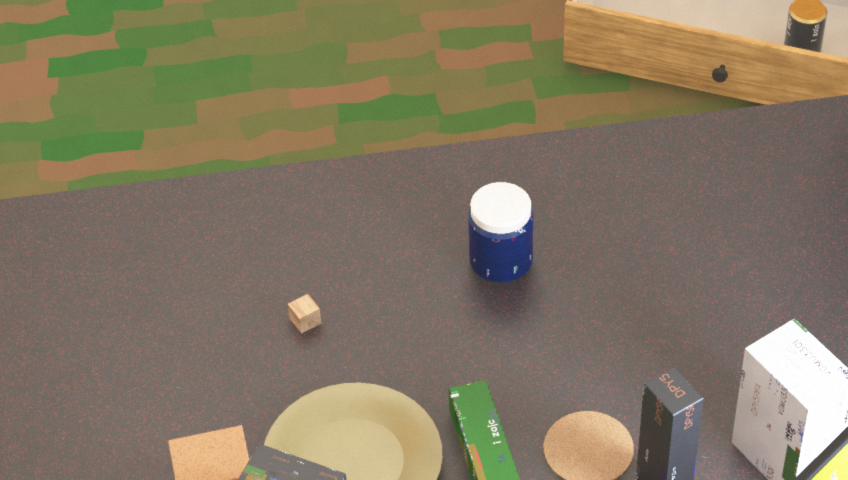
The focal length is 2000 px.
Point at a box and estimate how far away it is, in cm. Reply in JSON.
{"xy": [789, 401], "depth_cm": 202.8}
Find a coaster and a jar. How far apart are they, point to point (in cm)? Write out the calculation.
Coaster: at (588, 447), depth ≈ 217.9 cm
Jar: at (500, 232), depth ≈ 227.3 cm
Gap across the image ≈ 25.2 cm
Depth gap = 227.3 - 217.9 = 9.4 cm
Total distance = √(gap across the image² + depth gap²) = √(25.2² + 9.4²) = 26.9 cm
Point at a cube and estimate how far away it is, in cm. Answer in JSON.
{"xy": [304, 313], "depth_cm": 228.6}
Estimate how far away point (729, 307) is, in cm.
230.6
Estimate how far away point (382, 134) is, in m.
3.485
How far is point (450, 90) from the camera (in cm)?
355.1
